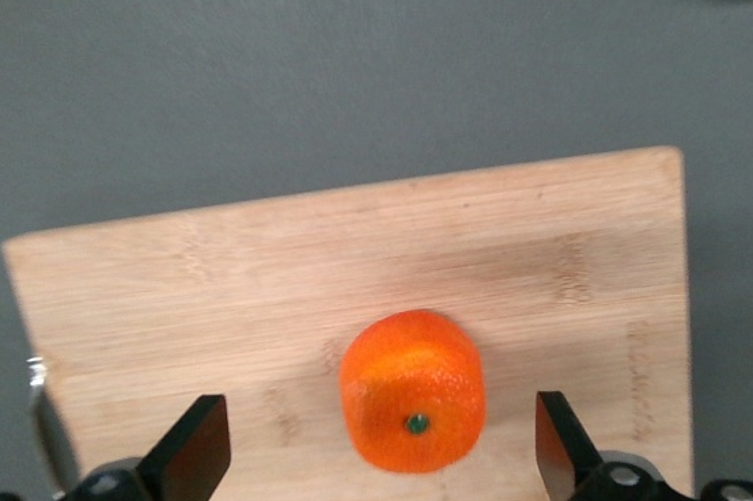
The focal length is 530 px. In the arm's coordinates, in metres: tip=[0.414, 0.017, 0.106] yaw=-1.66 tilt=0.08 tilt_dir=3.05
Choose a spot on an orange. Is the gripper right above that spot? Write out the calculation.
Orange: pixel (411, 371)
Spot straight below the gripper: (392, 353)
Offset right in the image ≈ 0.008 m
Offset up in the image ≈ -0.005 m
Image right, in the arm's axes = (cos(yaw), sin(yaw)) = (cos(-1.66), sin(-1.66)) = (-0.089, -0.996)
Image up, in the arm's axes = (-sin(yaw), cos(yaw)) = (0.996, -0.089)
Move = offset right * image right + offset up * image up = 0.008 * (-0.089, -0.996) + (-0.005) * (0.996, -0.089) = (-0.006, -0.008) m
New position = tip + move = (0.414, 0.017) + (-0.006, -0.008) = (0.408, 0.009) m
Distance to move = sqrt((-0.006)^2 + (-0.008)^2) = 0.010 m
Lined up (within 0.02 m)? 0.010 < 0.02, so yes
